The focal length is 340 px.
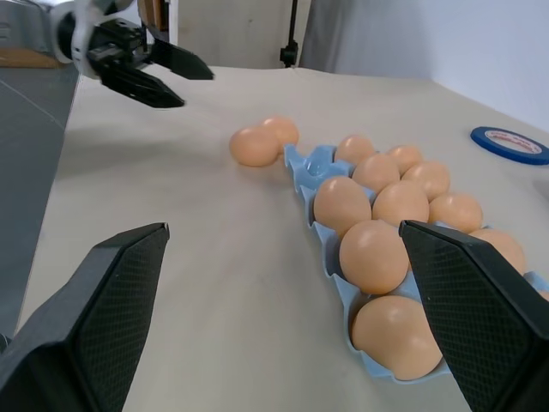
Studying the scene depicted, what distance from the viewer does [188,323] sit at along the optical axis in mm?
196

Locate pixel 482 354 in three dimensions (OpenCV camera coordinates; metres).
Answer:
(0.042, 0.030, 0.066)

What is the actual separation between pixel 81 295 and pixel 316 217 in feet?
0.665

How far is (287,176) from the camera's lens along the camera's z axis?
356 mm

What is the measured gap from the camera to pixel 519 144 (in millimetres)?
547

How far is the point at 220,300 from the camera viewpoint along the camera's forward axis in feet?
0.698

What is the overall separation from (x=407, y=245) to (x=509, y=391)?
45 mm

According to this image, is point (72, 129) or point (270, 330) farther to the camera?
point (72, 129)

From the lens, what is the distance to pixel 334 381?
0.590 feet

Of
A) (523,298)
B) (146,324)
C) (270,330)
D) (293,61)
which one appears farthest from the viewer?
(293,61)

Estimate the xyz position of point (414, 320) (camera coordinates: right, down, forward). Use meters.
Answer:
(0.073, 0.059, 0.172)

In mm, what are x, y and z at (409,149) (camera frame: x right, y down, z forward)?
(140, -54, 341)

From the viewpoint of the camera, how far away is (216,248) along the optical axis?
251 millimetres

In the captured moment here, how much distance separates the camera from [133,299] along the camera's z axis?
7.5cm

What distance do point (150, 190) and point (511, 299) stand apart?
282 mm

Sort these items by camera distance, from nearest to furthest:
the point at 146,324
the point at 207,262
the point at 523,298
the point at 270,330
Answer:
the point at 523,298 → the point at 146,324 → the point at 270,330 → the point at 207,262

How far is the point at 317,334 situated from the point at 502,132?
0.571 meters

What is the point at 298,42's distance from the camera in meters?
1.135

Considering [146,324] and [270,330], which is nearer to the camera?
[146,324]

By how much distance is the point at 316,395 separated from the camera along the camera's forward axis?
0.172 meters

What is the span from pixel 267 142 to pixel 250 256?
0.138 meters

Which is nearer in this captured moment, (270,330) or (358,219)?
(270,330)

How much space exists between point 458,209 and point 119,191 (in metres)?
0.277
